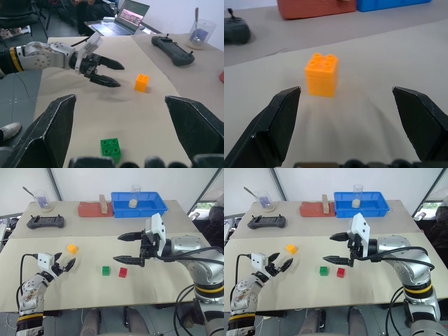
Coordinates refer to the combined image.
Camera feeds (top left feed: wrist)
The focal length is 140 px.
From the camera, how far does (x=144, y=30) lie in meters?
1.220

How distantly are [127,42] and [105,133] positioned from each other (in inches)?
18.29

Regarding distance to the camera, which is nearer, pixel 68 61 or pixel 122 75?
pixel 68 61

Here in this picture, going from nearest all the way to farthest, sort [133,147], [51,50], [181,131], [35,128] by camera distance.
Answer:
[35,128] → [181,131] → [133,147] → [51,50]

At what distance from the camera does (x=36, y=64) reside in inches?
12.74

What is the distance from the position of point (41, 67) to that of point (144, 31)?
1071 mm

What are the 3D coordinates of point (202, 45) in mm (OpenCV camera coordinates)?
(423, -181, 641)

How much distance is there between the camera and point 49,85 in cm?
38.4

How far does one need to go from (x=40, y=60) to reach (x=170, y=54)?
0.459 meters

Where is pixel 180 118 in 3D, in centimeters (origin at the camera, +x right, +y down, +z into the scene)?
(4.2, 2.1, 8.5)

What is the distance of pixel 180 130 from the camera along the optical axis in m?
0.084

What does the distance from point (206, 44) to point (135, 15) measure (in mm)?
630

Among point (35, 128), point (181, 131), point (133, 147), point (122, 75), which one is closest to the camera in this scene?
point (35, 128)

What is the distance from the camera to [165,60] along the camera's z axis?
54.5 cm

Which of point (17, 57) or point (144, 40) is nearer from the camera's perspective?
point (17, 57)

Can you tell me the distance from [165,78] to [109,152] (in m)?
0.316

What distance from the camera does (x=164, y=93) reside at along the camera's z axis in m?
0.394

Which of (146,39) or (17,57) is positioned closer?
(17,57)

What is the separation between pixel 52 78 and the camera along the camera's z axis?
40.3 centimetres

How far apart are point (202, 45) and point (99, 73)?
0.527 m

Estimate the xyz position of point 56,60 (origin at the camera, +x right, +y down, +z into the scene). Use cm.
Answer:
(-13.2, -5.8, 33.3)

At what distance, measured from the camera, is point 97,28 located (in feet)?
3.858

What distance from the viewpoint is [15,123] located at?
105.0 cm
